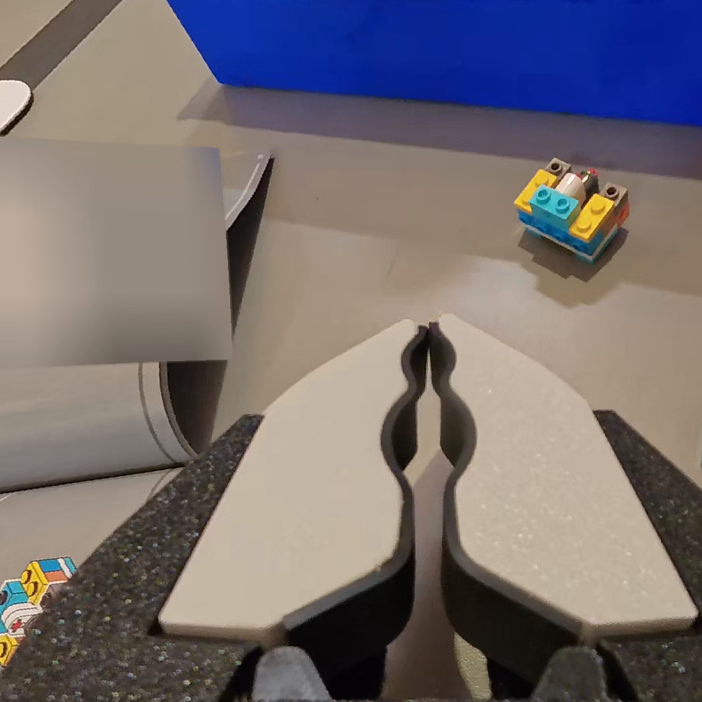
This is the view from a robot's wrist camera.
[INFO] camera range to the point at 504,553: 68mm
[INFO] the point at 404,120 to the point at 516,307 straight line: 129mm
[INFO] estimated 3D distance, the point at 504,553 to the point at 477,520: 6mm
